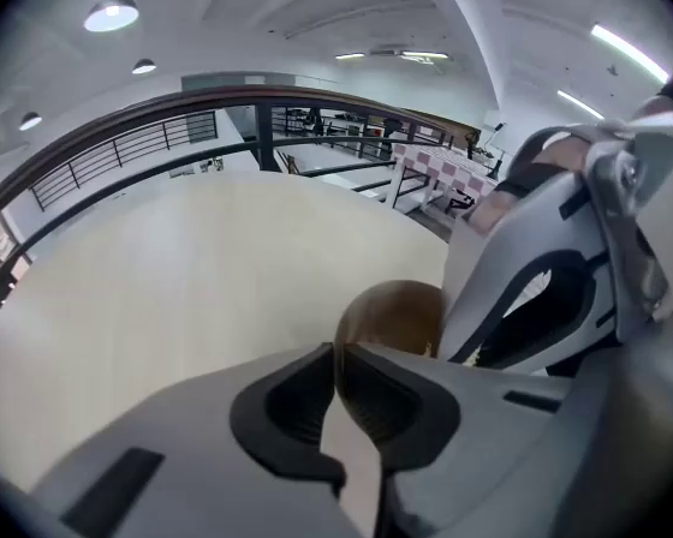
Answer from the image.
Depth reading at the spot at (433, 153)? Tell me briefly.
Estimated at 100.3 centimeters.
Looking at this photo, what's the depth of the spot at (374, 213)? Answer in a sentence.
The camera is 31.0 centimeters from the spot at (374, 213).
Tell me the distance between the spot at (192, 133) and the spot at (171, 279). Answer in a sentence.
That's roughly 697.2 centimeters.
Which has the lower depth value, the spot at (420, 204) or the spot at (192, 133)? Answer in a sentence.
The spot at (420, 204) is closer to the camera.
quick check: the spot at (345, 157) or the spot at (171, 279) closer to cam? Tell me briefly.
Closer: the spot at (171, 279)
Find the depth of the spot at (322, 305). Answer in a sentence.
The camera is 17.2 centimeters from the spot at (322, 305).
